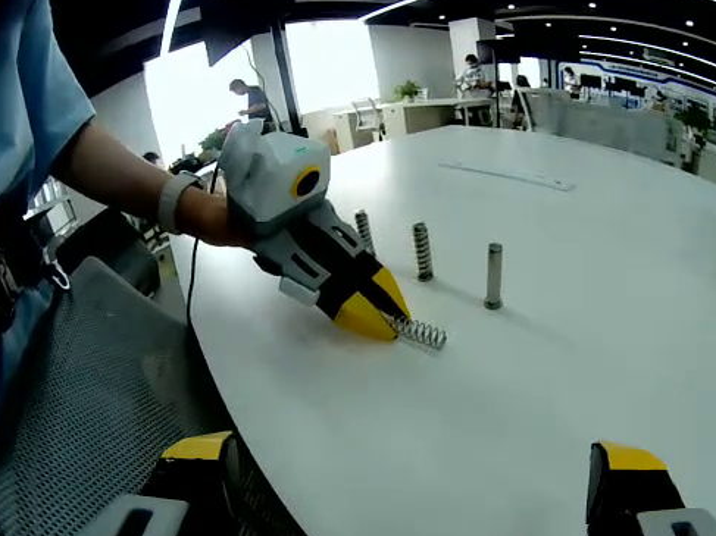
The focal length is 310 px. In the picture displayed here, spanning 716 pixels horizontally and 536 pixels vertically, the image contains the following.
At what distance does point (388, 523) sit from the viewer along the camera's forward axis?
12.6 cm

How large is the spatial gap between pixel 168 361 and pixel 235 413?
0.394ft

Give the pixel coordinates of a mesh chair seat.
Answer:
[99,363]

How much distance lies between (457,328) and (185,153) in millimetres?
4463

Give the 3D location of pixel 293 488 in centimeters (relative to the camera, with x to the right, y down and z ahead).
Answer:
(-4.5, 13.3, 15.5)

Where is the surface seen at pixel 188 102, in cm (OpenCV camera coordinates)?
(-238.6, -228.1, 337.6)

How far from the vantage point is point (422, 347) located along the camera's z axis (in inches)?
9.16

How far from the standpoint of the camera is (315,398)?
0.698 feet

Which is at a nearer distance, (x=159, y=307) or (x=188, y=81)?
(x=159, y=307)

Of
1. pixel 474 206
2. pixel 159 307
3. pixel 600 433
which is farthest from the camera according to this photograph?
pixel 474 206

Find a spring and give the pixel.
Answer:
(421, 251)

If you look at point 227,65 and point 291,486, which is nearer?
point 291,486

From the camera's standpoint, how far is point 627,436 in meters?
0.12

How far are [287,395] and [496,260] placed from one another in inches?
7.61

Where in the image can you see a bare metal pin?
[493, 275]

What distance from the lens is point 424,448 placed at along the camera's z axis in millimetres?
162

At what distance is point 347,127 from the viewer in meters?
4.14

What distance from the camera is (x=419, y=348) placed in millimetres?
232

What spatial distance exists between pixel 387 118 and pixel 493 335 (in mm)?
3863

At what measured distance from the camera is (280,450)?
0.18 m
